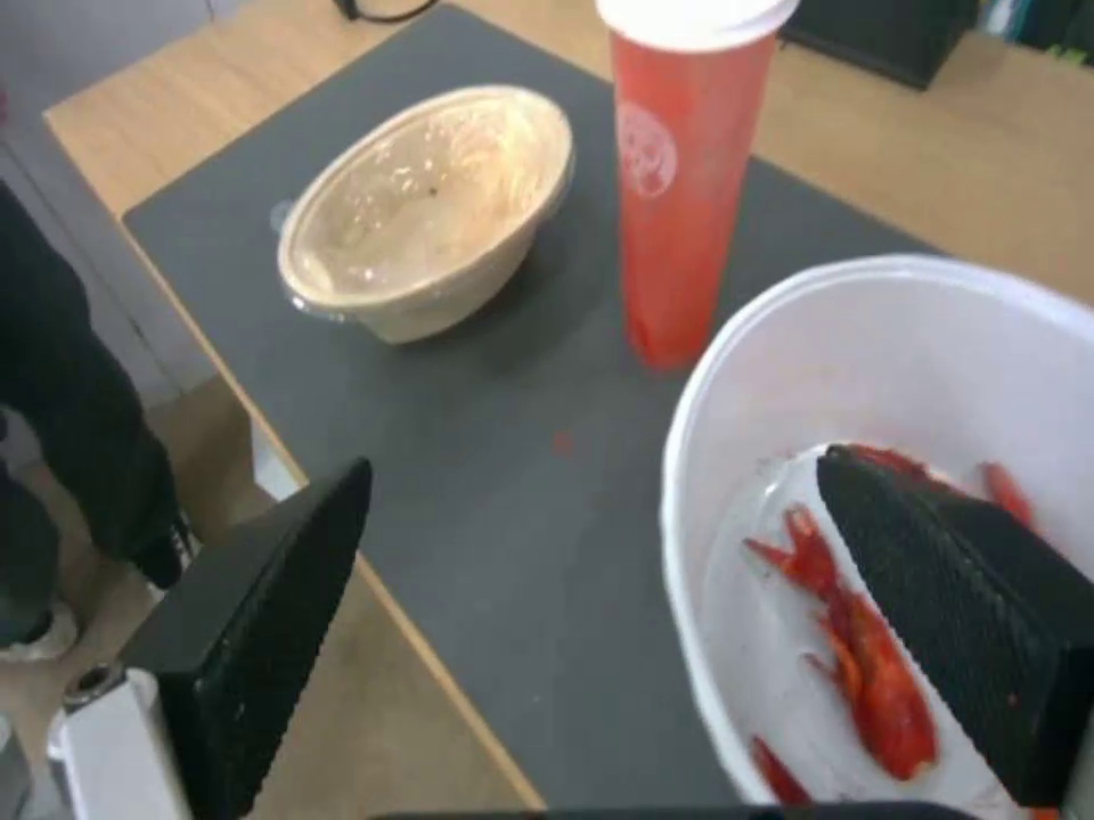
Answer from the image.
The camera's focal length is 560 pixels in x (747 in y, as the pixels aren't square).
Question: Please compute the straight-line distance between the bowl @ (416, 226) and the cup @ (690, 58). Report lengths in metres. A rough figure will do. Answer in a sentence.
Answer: They're about 0.27m apart.

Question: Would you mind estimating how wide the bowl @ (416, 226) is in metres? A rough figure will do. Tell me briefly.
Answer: Around 0.14m, I'd say.

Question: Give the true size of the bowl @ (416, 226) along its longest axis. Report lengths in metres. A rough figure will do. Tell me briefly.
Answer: Somewhere around 0.21m.

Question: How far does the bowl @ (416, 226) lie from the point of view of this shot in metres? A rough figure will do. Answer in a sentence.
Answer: It's roughly 0.44m from the lens.

